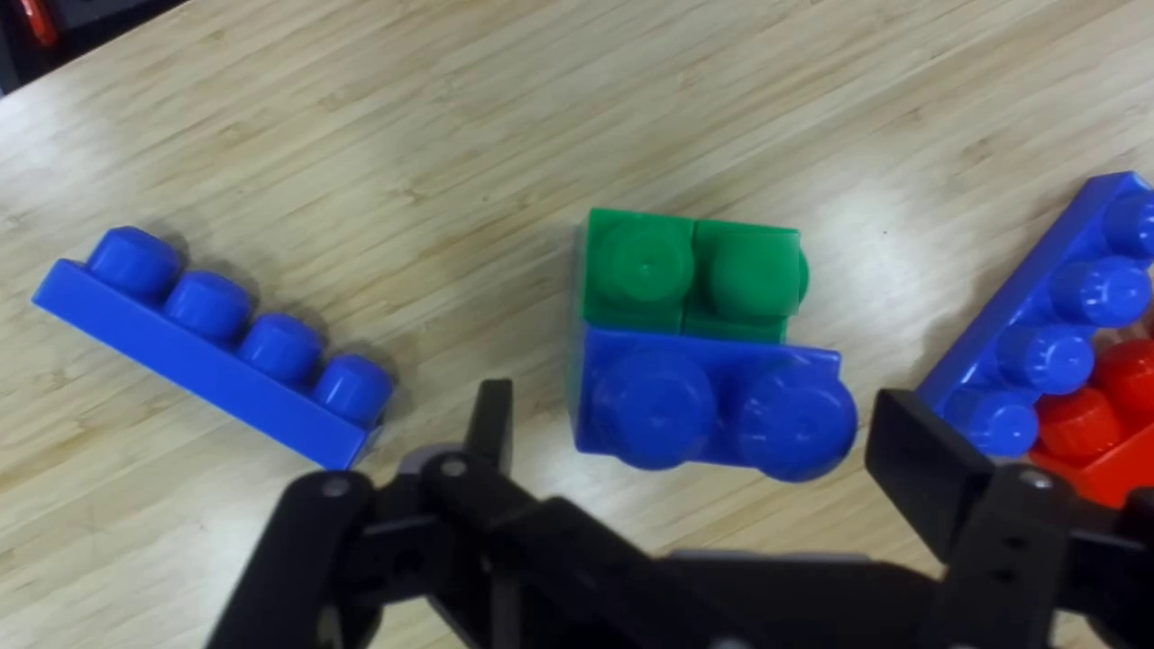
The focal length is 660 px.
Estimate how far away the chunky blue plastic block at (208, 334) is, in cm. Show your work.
Physical size ≈ 12.3 cm
Endpoints: (84, 264), (378, 431)
Size in the image = sqrt((378 - 84)^2 + (431 - 264)^2) = 338 px
Depth = focal length * physical size / size in the image = 660 * 12.3 / 338 = 24.0 cm
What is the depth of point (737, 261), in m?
0.19
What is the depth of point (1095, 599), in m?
0.12
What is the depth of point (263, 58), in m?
0.26
